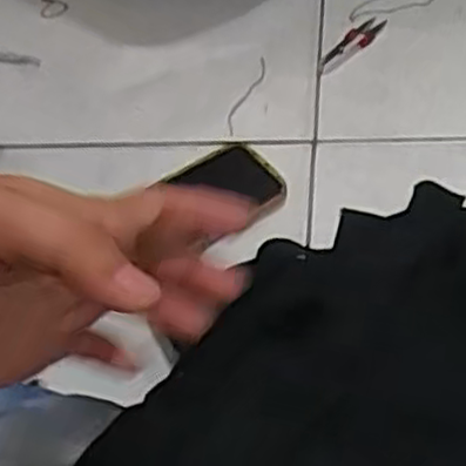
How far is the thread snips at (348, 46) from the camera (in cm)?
84.8
